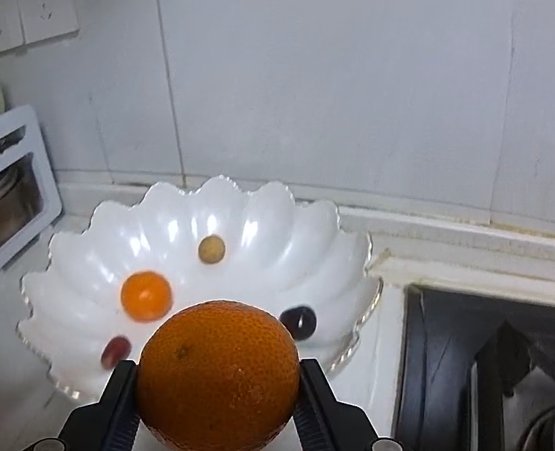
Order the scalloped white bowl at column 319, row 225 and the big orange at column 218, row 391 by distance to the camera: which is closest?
big orange
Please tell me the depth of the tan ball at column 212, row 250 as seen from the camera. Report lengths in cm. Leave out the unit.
40.3
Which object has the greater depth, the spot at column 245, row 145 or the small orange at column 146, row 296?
spot at column 245, row 145
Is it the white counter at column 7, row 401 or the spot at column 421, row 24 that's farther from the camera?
spot at column 421, row 24
